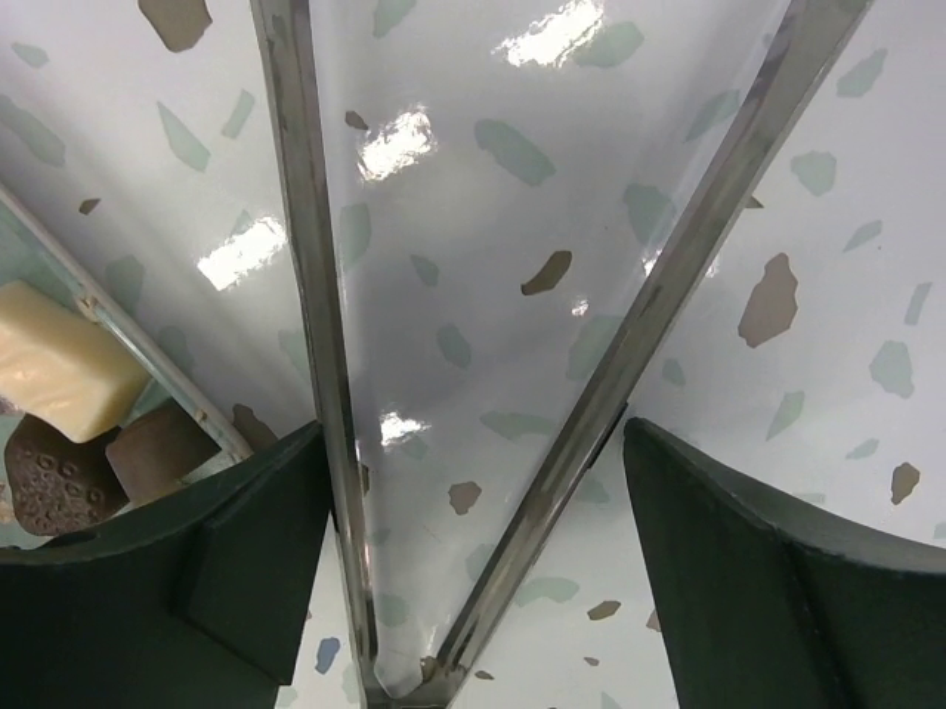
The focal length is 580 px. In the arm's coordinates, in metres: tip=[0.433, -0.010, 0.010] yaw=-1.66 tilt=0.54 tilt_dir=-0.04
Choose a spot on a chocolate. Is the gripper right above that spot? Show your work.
Chocolate: at (67, 491)
Where the gripper would land: (479, 431)
Gap right in the picture ≈ -0.096 m
Gap up in the picture ≈ -0.007 m
Picture right, in the arm's axes = (cos(yaw), sin(yaw)) = (cos(-1.66), sin(-1.66)) = (-0.089, -0.996)
Picture up, in the arm's axes = (-sin(yaw), cos(yaw)) = (0.996, -0.089)
Move = gap right × picture right + gap up × picture up = -0.096 × (-0.089, -0.996) + (-0.007) × (0.996, -0.089) = (0.002, 0.096) m
Target = tip + move = (0.433, -0.010) + (0.002, 0.096) = (0.435, 0.086) m
Distance to move = √(0.002² + 0.096²) = 0.096 m
Lined up (within 0.02 m)? 0.096 ≥ 0.02, so no
